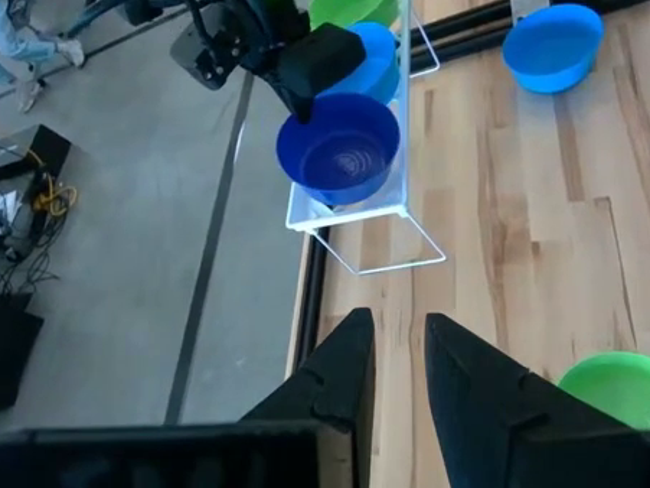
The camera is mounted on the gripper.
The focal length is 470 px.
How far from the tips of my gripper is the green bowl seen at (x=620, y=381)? Approx. 402 mm
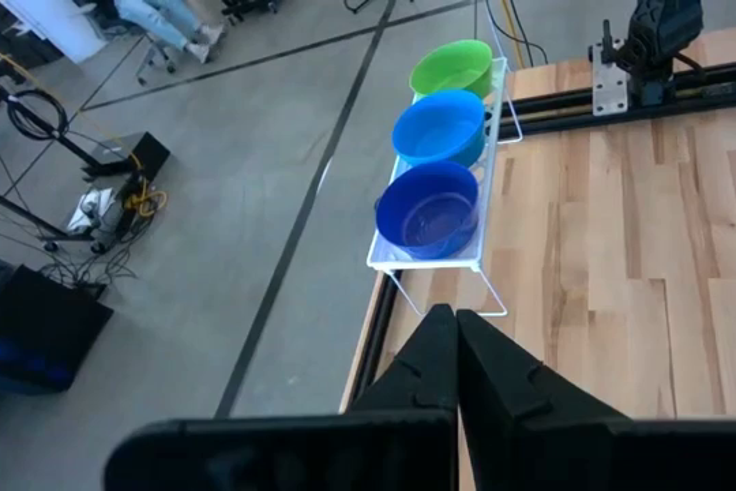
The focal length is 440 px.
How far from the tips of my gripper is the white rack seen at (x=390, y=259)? Approx. 392 mm
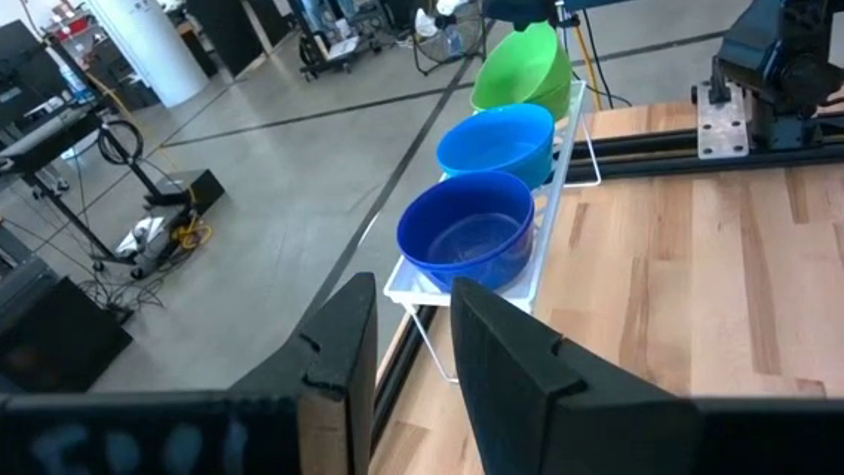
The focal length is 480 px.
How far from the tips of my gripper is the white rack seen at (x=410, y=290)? Approx. 319 mm
